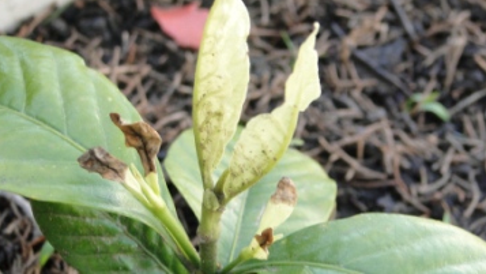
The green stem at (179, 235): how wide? approx. 0.2 in
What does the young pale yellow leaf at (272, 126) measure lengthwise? approx. 2.3 in
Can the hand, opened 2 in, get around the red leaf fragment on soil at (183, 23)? yes
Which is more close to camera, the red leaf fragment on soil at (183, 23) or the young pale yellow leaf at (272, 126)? the young pale yellow leaf
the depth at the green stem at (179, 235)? approx. 14.4 in
